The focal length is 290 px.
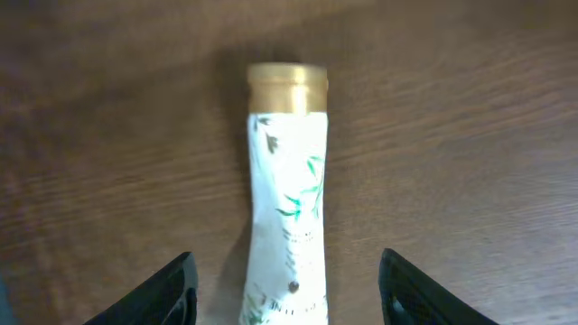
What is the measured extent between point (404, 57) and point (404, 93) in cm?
2.4

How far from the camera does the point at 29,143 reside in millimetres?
237

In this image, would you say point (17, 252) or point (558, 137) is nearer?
point (558, 137)

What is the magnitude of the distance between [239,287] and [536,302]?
8.25 inches

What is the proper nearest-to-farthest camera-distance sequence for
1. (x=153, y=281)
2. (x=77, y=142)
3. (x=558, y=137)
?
(x=153, y=281), (x=558, y=137), (x=77, y=142)

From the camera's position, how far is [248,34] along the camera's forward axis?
20.8cm

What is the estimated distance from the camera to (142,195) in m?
0.229

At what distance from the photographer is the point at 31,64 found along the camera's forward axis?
23.0 centimetres

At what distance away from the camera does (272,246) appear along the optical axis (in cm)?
18.0

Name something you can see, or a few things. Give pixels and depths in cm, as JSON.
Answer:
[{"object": "gold cap", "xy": [288, 88], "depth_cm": 15.8}]

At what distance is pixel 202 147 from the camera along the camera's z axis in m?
0.219

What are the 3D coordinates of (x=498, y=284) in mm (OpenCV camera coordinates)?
(145, 84, 201)

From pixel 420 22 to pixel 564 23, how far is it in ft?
0.285

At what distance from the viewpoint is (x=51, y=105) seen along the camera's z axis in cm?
23.2

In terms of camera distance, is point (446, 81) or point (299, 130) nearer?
point (299, 130)

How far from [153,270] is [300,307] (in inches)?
5.03

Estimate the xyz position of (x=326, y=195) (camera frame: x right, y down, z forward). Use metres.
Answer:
(0.026, 0.023, 0.211)

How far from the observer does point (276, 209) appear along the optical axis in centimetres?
17.2
